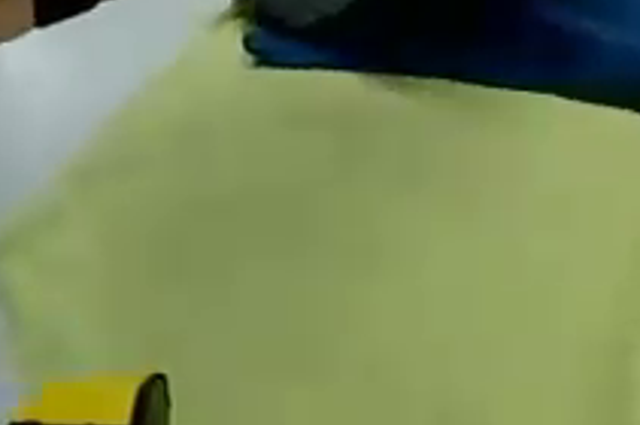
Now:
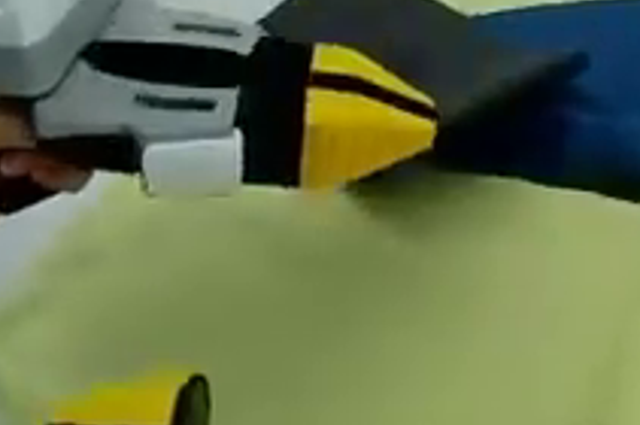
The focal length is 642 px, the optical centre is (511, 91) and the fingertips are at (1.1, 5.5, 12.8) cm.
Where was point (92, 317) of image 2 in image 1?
[116, 224]
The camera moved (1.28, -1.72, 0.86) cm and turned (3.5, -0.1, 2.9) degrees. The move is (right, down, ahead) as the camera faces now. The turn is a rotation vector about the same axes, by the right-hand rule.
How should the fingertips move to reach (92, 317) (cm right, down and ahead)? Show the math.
In image 1: (116, 224)
Lens distortion: too large to triangulate
Depth by eye ≈ 24.6 cm
Right of the camera ≈ -20.1 cm
Down from the camera ≈ 10.8 cm
Offset = (right, down, depth) - fingertips = (-20.1, 10.8, 24.6) - (1.1, 5.5, 12.8) = (-21.2, 5.3, 11.8) cm
If I closed now, would that point be between the fingertips? no
